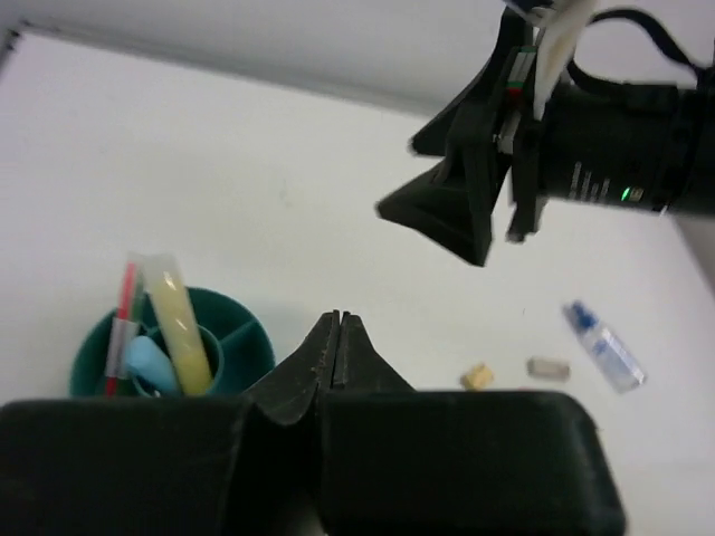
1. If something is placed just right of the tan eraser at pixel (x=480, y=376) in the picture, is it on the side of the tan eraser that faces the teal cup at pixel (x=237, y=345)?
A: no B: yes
A
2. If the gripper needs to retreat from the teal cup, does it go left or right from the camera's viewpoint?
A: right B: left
A
